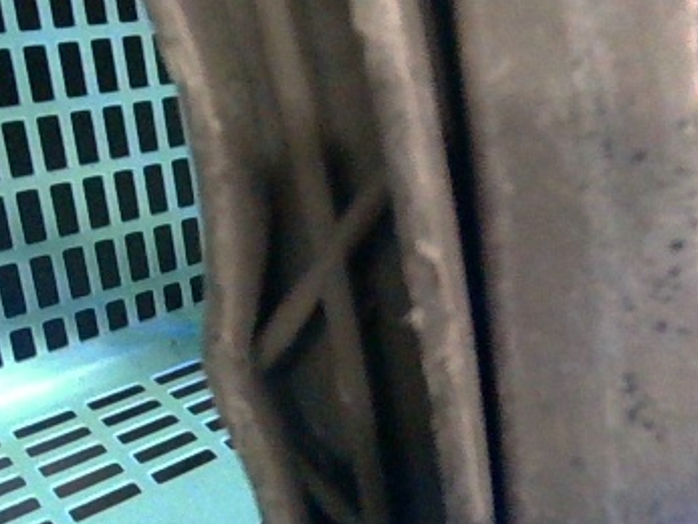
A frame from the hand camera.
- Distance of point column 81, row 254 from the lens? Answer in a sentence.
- Measured from the camera, point column 81, row 254 is 32.4 centimeters away.
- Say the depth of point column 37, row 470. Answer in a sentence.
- The camera sees point column 37, row 470 at a depth of 27.6 centimeters.
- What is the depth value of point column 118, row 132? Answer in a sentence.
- Point column 118, row 132 sits 32.7 centimeters from the camera.
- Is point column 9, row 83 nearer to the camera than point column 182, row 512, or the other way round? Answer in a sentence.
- Looking at point column 182, row 512 and point column 9, row 83, what sits nearer the lens is point column 182, row 512.
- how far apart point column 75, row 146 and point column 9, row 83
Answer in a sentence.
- The segment joining point column 75, row 146 and point column 9, row 83 has a length of 3.5 centimeters.
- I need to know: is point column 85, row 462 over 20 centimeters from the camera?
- Yes.
